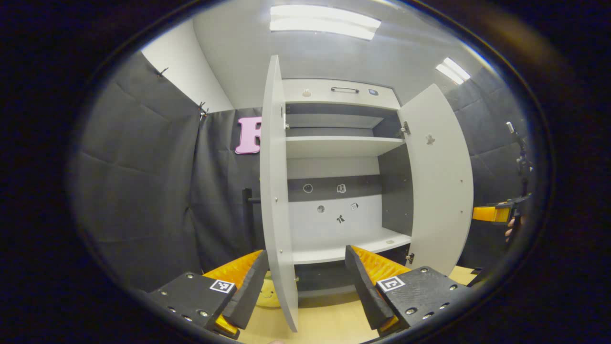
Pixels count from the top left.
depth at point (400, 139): 56.1 cm
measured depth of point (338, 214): 76.2 cm
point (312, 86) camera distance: 55.5 cm
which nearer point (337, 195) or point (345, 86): point (345, 86)
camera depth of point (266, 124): 24.4 cm
